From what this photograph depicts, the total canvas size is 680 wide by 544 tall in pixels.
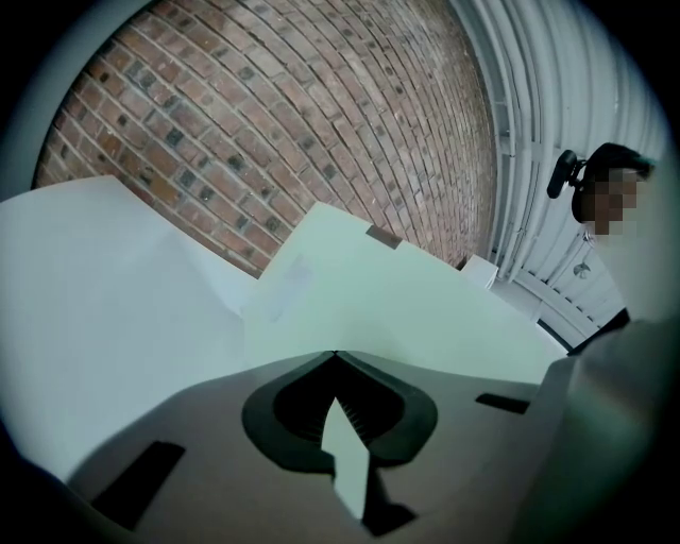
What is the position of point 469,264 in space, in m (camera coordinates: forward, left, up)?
(1.208, -1.174, 0.065)

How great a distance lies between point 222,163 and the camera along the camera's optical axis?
30.1 centimetres

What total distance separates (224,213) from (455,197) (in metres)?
1.128

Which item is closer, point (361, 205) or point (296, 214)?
point (296, 214)

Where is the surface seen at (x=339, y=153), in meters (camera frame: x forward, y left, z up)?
(0.421, -0.003, 0.357)

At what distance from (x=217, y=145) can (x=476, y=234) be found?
6.063ft

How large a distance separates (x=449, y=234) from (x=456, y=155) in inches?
19.85

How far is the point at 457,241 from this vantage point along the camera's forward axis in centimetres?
106.4

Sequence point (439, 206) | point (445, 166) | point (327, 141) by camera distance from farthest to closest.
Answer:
point (439, 206) > point (445, 166) > point (327, 141)

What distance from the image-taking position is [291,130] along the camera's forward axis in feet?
1.092

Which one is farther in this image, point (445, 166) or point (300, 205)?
point (445, 166)

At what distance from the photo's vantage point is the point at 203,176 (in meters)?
0.294

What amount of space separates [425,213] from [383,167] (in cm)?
36.7

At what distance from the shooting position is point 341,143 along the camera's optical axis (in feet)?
1.336

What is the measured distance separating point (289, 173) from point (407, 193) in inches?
19.22

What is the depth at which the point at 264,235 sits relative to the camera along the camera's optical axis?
1.471 ft

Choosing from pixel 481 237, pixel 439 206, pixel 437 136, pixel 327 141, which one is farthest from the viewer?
pixel 481 237

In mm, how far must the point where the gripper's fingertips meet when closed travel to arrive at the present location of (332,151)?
506

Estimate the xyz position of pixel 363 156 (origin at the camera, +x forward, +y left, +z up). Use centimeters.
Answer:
(45.7, -8.3, 37.7)

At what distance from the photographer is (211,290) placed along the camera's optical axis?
303 mm

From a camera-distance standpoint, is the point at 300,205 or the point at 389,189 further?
the point at 389,189

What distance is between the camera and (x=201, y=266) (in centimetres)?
31.5

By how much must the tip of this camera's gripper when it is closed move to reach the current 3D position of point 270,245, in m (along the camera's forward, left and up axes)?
(0.363, 0.220, 0.132)

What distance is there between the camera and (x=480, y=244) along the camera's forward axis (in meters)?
1.413

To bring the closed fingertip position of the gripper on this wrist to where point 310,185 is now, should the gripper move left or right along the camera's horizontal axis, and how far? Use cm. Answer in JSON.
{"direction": "left", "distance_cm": 9.0}

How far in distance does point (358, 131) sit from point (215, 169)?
1.398ft
